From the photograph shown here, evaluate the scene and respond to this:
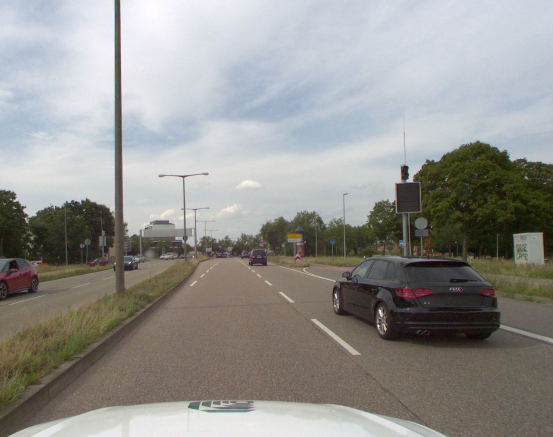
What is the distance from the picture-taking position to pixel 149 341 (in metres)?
6.40

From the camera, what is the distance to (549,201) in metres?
40.8

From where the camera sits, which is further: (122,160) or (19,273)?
(19,273)

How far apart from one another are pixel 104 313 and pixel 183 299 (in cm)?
487

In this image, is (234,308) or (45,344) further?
(234,308)

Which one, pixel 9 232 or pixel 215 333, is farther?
pixel 9 232

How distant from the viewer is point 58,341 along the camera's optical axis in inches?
199

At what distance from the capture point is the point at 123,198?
9.97m

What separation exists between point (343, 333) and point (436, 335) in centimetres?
177

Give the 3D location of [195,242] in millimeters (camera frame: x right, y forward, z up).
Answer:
(-16580, 77927, -4731)

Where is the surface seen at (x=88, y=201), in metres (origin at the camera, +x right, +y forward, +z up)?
(-36.64, 73.21, 3.20)

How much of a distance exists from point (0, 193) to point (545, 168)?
66703 mm

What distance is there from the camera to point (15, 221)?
2022 inches

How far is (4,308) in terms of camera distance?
10993 mm

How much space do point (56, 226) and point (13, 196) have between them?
11557mm

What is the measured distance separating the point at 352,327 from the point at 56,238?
6759cm

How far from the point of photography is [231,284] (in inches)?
706

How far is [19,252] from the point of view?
58.4 metres

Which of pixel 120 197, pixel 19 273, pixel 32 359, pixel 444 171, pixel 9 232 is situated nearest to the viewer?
pixel 32 359

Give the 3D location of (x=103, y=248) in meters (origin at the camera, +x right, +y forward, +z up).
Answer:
(-30.18, 65.37, -5.10)

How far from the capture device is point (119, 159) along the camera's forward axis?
999 cm

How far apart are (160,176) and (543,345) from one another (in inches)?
1648

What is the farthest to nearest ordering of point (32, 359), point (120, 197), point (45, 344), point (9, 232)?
point (9, 232) > point (120, 197) > point (45, 344) > point (32, 359)
